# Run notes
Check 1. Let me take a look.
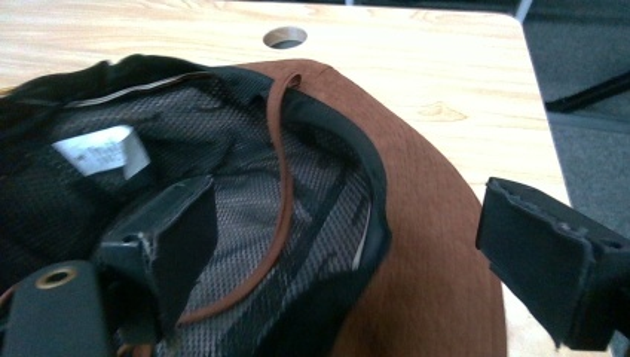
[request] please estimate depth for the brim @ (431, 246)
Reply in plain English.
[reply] The brim @ (431, 246) lies at roughly 17.1 cm from the camera.
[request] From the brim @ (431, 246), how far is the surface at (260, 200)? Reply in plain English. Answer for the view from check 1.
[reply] The surface at (260, 200) lies at a distance from the brim @ (431, 246) of about 10.9 cm.
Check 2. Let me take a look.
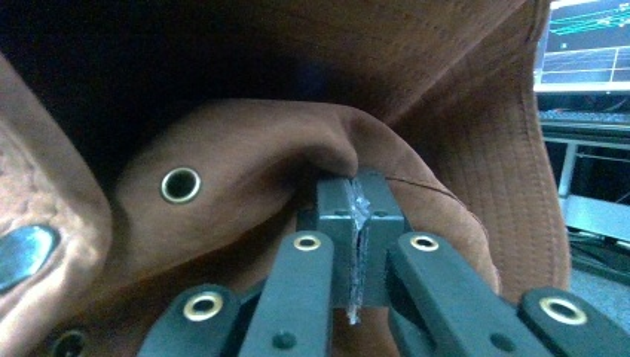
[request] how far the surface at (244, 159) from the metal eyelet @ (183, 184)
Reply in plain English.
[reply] The straight-line distance between the surface at (244, 159) and the metal eyelet @ (183, 184) is 1.6 cm.
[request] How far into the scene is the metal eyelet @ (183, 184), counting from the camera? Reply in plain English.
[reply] The depth of the metal eyelet @ (183, 184) is 7.9 cm.
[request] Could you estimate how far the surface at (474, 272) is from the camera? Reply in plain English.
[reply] Measured from the camera, the surface at (474, 272) is 6.3 cm away.
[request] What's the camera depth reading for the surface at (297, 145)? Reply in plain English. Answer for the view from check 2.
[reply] From the lens, the surface at (297, 145) is about 8.9 cm away.
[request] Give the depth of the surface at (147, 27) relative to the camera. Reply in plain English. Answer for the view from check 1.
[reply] Along the camera's viewing axis, the surface at (147, 27) is 40.4 cm out.
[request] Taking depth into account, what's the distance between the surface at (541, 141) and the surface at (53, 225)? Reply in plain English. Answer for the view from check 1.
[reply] Measured point to point, the surface at (541, 141) and the surface at (53, 225) are 34.3 cm apart.
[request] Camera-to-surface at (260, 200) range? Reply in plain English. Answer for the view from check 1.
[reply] From where the picture was taken, the surface at (260, 200) is about 21.4 cm away.
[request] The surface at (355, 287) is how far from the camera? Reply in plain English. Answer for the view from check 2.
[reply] The z-distance from the camera to the surface at (355, 287) is 8.5 cm.
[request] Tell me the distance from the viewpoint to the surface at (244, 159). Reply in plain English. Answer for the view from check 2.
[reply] Seen from the camera, the surface at (244, 159) lies at a depth of 8.2 cm.
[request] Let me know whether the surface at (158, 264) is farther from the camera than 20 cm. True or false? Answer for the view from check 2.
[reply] False
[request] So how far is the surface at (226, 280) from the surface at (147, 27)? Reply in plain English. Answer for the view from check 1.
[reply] The straight-line distance between the surface at (226, 280) and the surface at (147, 27) is 36.9 cm.
